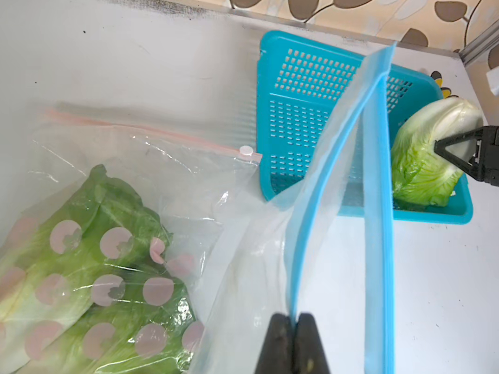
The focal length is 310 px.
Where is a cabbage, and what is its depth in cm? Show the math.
Position in the image: (423, 165)
Edges: (410, 203), (452, 96)
Apparent size = √((452 - 410)² + (203 - 96)²) = 115 px
Physical size ≈ 16.7 cm
Depth = focal length × physical size / apparent size = 310 × 16.7 / 115 = 45.0 cm
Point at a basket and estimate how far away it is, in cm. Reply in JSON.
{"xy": [312, 84], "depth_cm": 54.9}
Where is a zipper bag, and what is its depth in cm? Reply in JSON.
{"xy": [377, 213], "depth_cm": 9.9}
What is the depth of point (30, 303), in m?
0.255
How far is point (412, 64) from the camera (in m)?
0.758
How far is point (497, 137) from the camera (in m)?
0.384
